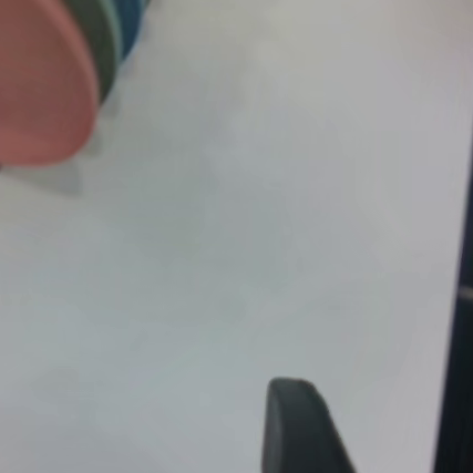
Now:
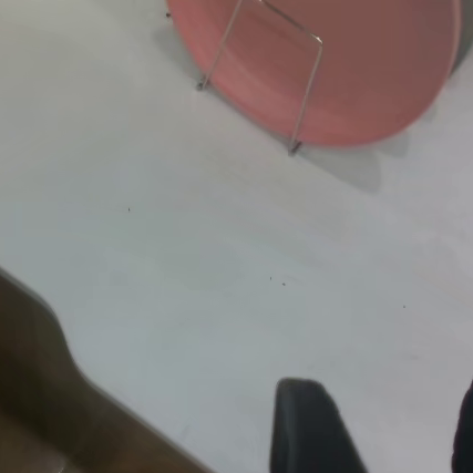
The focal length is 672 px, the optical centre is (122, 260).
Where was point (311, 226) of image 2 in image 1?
[27, 246]
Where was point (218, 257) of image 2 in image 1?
out of view
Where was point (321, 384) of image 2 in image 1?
[63, 398]
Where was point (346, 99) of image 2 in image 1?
[28, 119]
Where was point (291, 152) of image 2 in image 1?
out of view
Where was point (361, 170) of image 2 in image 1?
[63, 178]
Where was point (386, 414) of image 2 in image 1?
[123, 407]
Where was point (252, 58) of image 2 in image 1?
out of view
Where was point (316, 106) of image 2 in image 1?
[4, 127]
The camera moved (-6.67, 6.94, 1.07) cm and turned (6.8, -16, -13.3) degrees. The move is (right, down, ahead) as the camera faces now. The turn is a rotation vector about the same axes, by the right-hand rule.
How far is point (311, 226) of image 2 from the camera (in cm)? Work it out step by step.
Match in image 1: (27, 246)
Lens distortion: small
Without the rotation = (27, 246) rotated by (-6.8, 16, 13.3) degrees = (211, 326)
Parallax in x = 211 - 311 = -100 px
Pixels from centre = 211 - 122 = 89 px
Depth = (focal length * move right - pixels from centre * move ahead) / parallax = (672 * (-6.67) - 89 * 1.07) / (-100) = (-4482.24 - 95.23) / (-100) = -4577.47 / (-100) = 45.8 cm
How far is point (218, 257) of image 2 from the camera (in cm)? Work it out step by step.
Match in image 1: out of view, so can't triangulate
Depth by eye ≈ 45.1 cm
